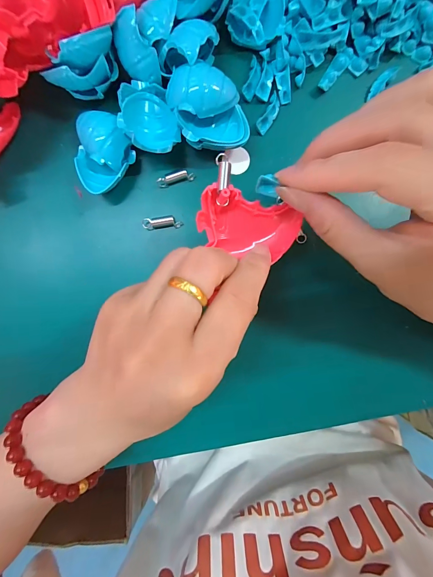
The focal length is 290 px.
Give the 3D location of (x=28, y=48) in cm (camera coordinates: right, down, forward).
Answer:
(-11.7, -15.0, 17.6)

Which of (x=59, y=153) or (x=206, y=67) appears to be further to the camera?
(x=59, y=153)

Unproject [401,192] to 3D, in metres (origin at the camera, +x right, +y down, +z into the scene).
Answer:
(0.070, -0.037, 0.109)

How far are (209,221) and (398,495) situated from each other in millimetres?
240

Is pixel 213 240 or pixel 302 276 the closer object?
pixel 213 240

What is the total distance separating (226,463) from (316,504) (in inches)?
3.83

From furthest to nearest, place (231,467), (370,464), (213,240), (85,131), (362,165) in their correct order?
(231,467), (370,464), (85,131), (213,240), (362,165)

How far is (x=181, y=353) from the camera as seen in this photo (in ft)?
0.37

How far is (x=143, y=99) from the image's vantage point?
18.8 centimetres

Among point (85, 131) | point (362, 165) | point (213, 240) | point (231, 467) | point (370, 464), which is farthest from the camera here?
point (231, 467)

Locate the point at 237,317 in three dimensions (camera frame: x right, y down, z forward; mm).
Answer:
(9, 12, 124)

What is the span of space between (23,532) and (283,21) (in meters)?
0.39

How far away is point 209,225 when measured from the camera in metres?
0.17

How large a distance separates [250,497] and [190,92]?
12.17 inches

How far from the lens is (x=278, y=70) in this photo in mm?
201

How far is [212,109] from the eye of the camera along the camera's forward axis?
18.2cm

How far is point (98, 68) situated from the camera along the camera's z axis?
0.18 metres

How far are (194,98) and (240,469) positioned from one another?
1.038 ft

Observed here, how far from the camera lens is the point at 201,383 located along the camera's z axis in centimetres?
11.3

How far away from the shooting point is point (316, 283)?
20.0cm

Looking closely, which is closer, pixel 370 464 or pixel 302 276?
pixel 302 276

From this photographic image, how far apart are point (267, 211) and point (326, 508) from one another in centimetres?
22.2

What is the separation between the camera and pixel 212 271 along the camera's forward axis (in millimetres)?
122
